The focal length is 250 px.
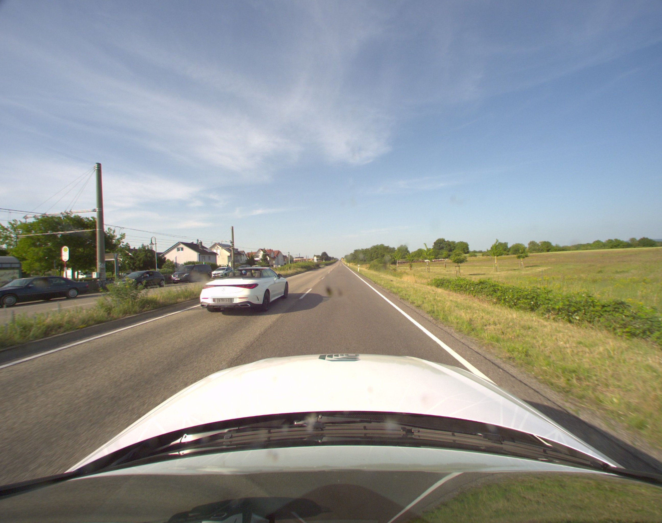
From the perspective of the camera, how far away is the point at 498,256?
40.1m

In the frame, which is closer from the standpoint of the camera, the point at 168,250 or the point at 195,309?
the point at 195,309

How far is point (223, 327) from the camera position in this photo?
19.6 ft

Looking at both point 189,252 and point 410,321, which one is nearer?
point 410,321

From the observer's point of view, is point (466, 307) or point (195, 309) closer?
point (195, 309)

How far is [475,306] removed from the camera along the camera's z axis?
27.9 feet

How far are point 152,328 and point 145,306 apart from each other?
7.37ft

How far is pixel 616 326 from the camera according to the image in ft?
19.5

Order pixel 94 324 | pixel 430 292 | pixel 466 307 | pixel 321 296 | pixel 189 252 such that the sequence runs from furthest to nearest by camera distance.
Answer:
pixel 189 252 > pixel 430 292 > pixel 321 296 > pixel 466 307 > pixel 94 324

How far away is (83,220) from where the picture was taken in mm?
31657

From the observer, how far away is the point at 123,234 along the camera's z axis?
60142 millimetres

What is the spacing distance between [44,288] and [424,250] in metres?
43.4

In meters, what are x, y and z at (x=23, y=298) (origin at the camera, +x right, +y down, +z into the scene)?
(-15.96, 1.93, 12.68)

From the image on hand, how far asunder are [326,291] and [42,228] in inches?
1458

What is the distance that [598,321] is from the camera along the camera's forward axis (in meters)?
6.78

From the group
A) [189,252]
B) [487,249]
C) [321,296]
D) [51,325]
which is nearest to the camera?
[51,325]

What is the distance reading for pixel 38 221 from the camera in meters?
28.6

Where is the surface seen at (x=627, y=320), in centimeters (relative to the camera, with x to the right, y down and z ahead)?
(695, 142, 591)

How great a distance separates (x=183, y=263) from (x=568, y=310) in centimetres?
7532

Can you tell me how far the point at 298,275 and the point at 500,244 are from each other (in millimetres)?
33450

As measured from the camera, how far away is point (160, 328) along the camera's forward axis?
239 inches

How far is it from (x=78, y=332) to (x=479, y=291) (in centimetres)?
1462

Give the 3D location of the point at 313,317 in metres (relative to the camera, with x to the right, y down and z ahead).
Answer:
(-0.61, 1.60, 6.97)
